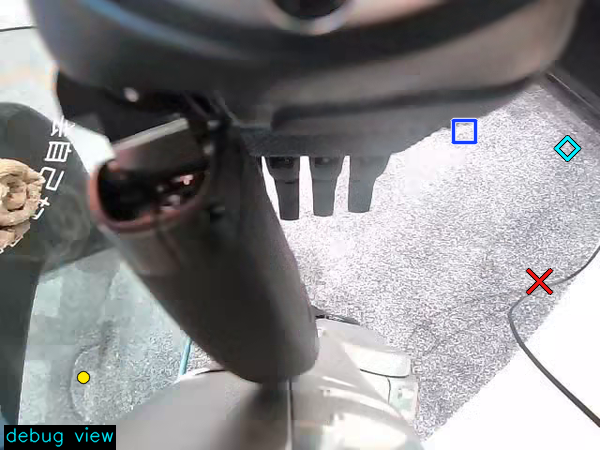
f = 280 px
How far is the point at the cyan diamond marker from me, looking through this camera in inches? 22.4 inches
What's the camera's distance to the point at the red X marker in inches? 25.1 inches
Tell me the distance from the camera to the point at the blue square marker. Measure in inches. 23.8 inches
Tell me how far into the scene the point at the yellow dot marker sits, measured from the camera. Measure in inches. 21.7 inches
